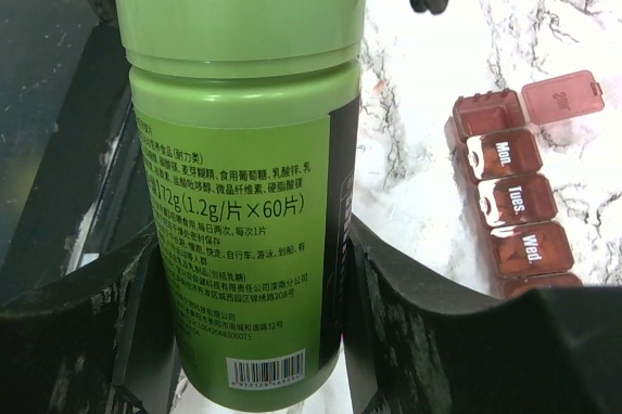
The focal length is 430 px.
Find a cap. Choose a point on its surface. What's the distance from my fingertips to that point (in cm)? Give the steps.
Where the fingertips would meet: at (260, 219), depth ≈ 14.9 cm
Cap: at (191, 8), depth ≈ 6.5 cm
Forward = object depth − fingertip depth = 6.5 − 14.9 = -8.4 cm
Right of the fingertips ≈ -0.7 cm
Down from the fingertips ≈ -4.3 cm
Distance = √(forward² + right² + down²) = √((-8.4)² + (-0.7)² + (-4.3)²) = 9.5 cm
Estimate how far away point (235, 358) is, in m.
0.101
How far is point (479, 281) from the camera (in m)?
0.259
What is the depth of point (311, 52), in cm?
7.0
